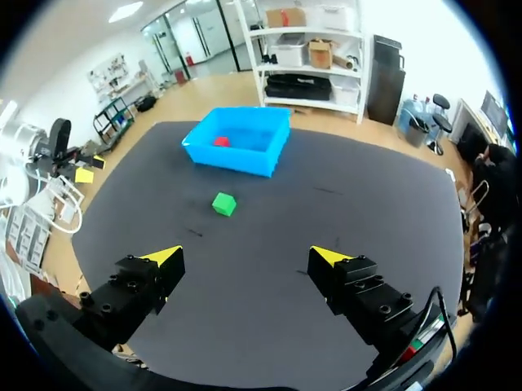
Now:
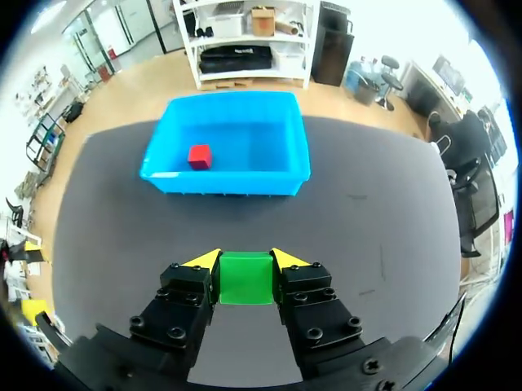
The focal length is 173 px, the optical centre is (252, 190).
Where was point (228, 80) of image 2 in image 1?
[289, 106]
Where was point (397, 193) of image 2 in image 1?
[376, 198]
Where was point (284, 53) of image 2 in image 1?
[340, 86]
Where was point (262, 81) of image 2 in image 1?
[320, 112]
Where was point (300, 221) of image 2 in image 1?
[269, 193]
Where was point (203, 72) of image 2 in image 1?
[267, 95]
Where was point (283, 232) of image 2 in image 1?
[254, 197]
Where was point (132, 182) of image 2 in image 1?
[179, 153]
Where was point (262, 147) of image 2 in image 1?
[265, 145]
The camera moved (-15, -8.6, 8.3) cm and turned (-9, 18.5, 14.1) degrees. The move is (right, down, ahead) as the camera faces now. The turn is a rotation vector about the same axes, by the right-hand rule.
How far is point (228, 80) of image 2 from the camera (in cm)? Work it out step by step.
In image 1: (289, 106)
Lens distortion: too large to triangulate
Depth ≈ 150.3 cm
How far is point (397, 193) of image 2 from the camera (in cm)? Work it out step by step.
In image 1: (376, 198)
Lens distortion: too large to triangulate
Depth ≈ 25.2 cm
